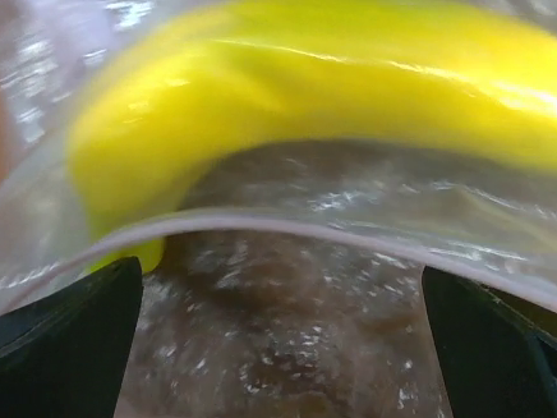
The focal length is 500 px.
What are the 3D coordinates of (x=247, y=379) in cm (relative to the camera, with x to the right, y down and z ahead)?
(-1.0, 5.7, 16.8)

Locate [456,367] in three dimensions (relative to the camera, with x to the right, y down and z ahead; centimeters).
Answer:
(4.3, 3.8, 12.0)

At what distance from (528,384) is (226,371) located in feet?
0.350

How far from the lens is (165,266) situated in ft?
0.569

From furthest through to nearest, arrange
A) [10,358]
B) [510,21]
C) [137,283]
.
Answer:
[510,21], [137,283], [10,358]

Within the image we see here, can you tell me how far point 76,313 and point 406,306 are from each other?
102 millimetres

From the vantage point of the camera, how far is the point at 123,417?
6.81 inches

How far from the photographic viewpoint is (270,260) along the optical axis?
0.168 m

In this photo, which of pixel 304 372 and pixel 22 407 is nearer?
pixel 22 407

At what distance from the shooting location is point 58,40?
7.50 inches

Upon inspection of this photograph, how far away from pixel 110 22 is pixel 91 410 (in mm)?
139

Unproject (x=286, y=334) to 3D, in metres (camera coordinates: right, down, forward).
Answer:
(0.003, 0.042, 0.167)

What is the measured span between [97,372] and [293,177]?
0.075 m

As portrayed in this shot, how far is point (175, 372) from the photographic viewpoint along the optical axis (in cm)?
17.1

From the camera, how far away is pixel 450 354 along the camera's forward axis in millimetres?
124

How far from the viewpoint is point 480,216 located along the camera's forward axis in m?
0.148

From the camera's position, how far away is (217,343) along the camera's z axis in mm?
170

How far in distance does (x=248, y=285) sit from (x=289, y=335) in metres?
0.021

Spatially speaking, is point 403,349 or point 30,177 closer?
point 403,349

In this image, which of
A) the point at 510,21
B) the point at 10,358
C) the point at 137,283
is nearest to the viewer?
the point at 10,358

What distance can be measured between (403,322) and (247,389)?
56 millimetres

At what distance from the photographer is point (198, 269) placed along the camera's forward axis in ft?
0.563
